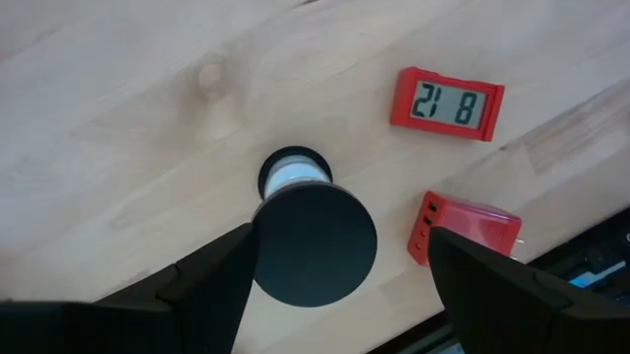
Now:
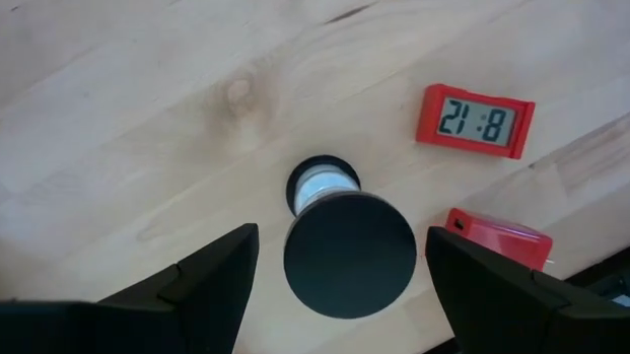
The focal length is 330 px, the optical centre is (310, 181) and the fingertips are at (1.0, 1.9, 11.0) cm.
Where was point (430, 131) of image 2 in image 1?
[404, 114]
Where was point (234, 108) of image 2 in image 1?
[206, 93]
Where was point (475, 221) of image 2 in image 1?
[448, 204]
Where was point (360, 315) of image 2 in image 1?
[324, 303]
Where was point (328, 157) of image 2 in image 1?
[299, 148]
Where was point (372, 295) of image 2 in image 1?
[336, 283]
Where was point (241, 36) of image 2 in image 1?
[212, 17]
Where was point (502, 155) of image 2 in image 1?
[474, 138]
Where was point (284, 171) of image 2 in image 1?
[257, 159]
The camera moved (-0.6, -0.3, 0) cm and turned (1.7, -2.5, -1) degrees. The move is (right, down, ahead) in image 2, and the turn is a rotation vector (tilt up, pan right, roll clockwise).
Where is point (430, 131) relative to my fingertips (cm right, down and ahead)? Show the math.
In image 1: (404, 114)
Lens distortion: small
Without the rotation = (404, 114) rotated by (-1.7, 2.5, 1) degrees = (420, 125)
Parallax in x = 420 - 430 = -10 px
Pixels from centre = 420 - 310 = 110 px
Depth = (focal length * move right - pixels from centre * move ahead) / parallax = (330 * (-0.6) - 110 * 0) / (-10) = (-198 - 0) / (-10) = -198 / (-10) = 19.8 cm
Right of the camera = (x - centre x) * depth / focal length = (430 - 310) * 19.8 / 330 = 7.2 cm
Down from the camera = (y - centre y) * depth / focal length = (131 - 181) * 19.8 / 330 = -3.0 cm
Offset = (right, down, depth) - fingertips = (7.2, -3.0, 19.8) - (1.0, 1.9, 11.0) = (6.2, -4.9, 8.8) cm
Between the fingers? no
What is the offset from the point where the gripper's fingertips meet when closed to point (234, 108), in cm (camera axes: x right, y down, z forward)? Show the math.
In image 1: (206, 93)
Lens distortion: small
Without the rotation = (206, 93) rotated by (-1.7, 2.5, 1) degrees = (224, 103)
Parallax in x = 224 - 234 = -10 px
Pixels from centre = 224 - 310 = -86 px
Depth = (focal length * move right - pixels from centre * move ahead) / parallax = (330 * (-0.6) - (-86) * 0) / (-10) = (-198 - 0) / (-10) = -198 / (-10) = 19.8 cm
Right of the camera = (x - centre x) * depth / focal length = (234 - 310) * 19.8 / 330 = -4.6 cm
Down from the camera = (y - centre y) * depth / focal length = (108 - 181) * 19.8 / 330 = -4.4 cm
Offset = (right, down, depth) - fingertips = (-4.6, -4.4, 19.8) - (1.0, 1.9, 11.0) = (-5.6, -6.3, 8.8) cm
Between the fingers? no
